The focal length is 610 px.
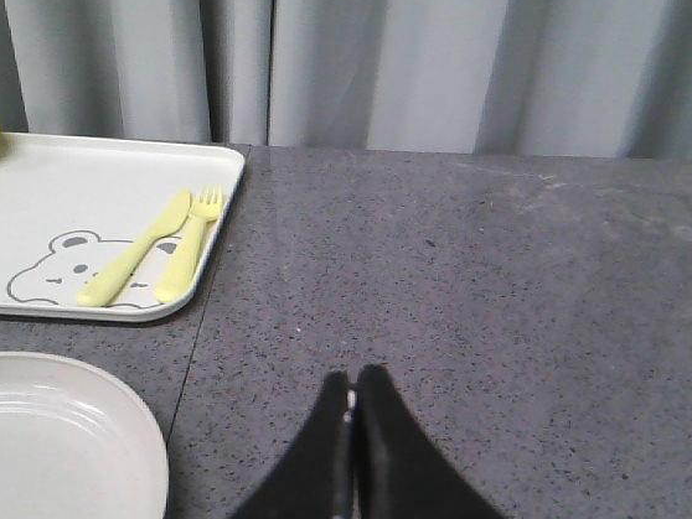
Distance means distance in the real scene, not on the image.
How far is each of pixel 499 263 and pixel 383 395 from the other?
405 millimetres

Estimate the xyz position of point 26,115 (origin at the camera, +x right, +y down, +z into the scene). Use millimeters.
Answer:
(-330, -149, 638)

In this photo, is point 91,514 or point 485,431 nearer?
point 91,514

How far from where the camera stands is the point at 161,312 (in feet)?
1.297

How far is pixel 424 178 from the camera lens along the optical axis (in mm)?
610

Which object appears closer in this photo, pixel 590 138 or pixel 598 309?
pixel 598 309

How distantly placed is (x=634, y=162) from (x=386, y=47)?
0.302 meters

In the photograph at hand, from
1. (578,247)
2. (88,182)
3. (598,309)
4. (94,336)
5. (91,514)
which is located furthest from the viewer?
(88,182)

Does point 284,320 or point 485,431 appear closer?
point 485,431

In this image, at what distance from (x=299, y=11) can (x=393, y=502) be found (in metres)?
0.578

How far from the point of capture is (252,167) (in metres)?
0.607

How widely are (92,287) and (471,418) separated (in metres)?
0.260

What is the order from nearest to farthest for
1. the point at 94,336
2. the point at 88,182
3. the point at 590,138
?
the point at 94,336, the point at 88,182, the point at 590,138

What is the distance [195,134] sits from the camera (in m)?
0.654

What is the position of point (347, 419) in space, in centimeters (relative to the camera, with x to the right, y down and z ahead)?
(0.0, 2.4, 9.3)

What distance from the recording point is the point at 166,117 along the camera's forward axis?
64.3cm

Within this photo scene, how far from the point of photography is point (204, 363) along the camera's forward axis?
1.228 ft

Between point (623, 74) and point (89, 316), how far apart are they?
55.9 cm

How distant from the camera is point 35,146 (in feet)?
1.977

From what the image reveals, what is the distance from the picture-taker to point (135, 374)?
1.197 feet

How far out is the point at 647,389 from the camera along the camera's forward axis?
377 mm

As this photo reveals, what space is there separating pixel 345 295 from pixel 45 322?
0.648 ft

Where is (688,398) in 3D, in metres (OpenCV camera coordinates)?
(0.208, 0.084, 0.373)
